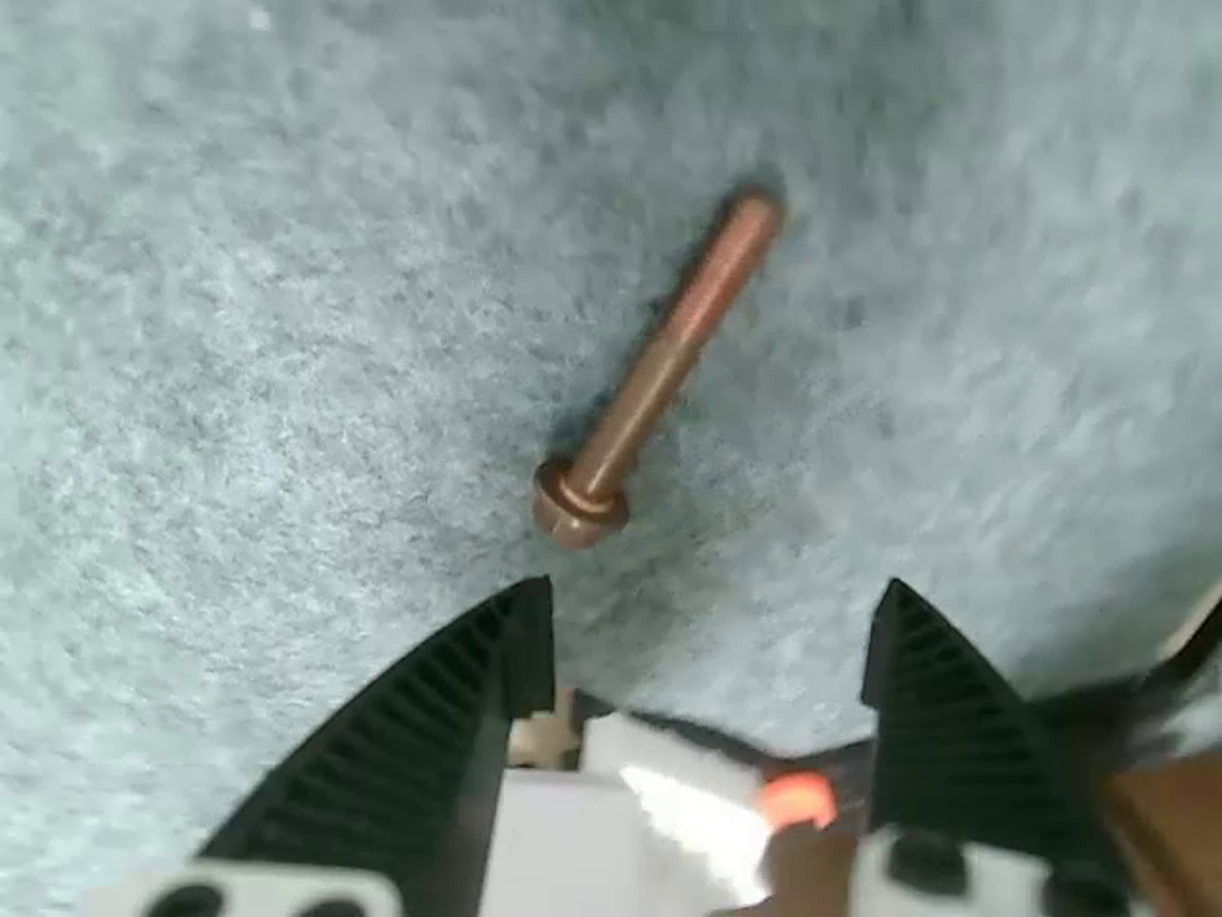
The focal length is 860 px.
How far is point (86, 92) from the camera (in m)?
0.137
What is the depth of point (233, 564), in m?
0.195
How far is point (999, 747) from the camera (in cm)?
9.2
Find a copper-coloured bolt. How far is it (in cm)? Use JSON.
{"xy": [579, 495], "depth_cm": 16.9}
